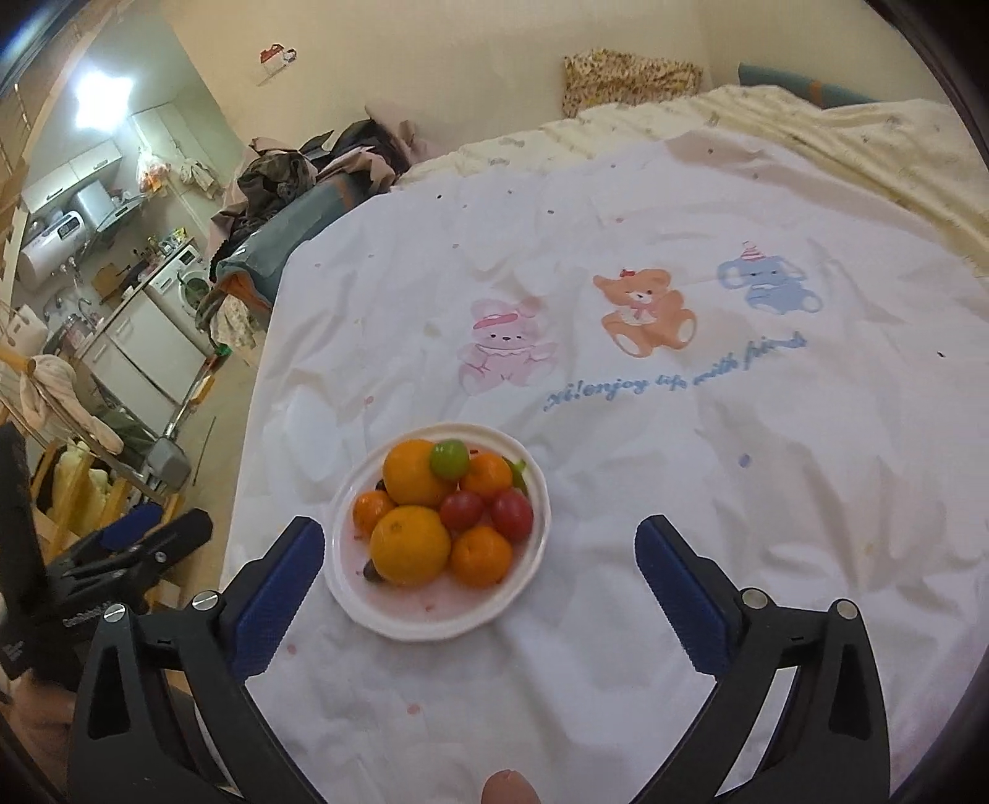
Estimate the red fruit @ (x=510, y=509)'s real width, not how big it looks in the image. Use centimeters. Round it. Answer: 4
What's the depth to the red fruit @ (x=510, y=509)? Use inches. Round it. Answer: 11
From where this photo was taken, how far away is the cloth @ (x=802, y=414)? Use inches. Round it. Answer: 9
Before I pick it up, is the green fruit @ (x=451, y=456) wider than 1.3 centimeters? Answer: yes
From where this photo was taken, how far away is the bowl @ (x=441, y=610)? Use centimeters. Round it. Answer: 26
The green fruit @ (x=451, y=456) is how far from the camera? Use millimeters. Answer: 291
